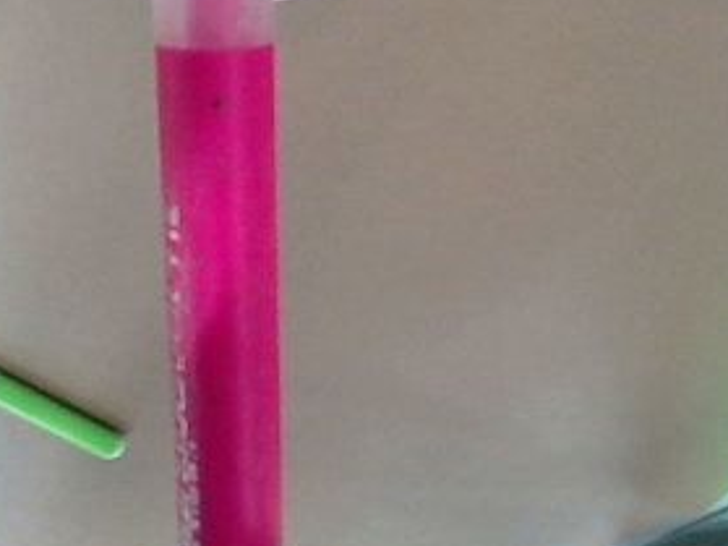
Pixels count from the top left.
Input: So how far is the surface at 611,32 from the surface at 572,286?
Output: roughly 14.6 cm
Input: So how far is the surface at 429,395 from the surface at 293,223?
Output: roughly 15.9 cm
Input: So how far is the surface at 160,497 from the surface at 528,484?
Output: roughly 23.8 cm
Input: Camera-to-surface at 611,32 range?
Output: roughly 32.8 cm
